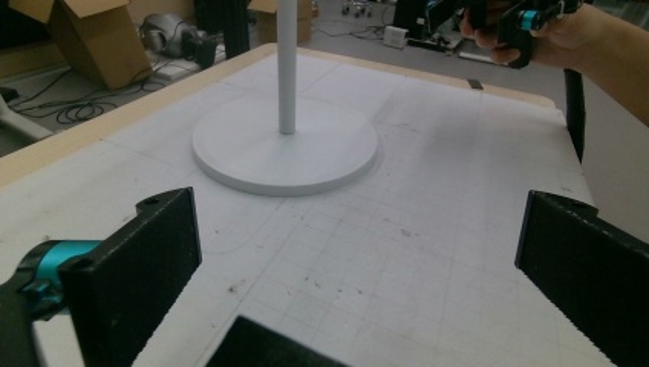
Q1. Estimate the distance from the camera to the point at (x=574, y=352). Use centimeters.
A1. 20.9

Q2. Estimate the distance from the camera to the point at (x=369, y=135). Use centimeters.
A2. 38.9

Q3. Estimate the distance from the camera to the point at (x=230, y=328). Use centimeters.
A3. 20.8

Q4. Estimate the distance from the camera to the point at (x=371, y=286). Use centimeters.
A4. 23.9

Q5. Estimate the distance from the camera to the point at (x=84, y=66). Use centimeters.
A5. 187.1

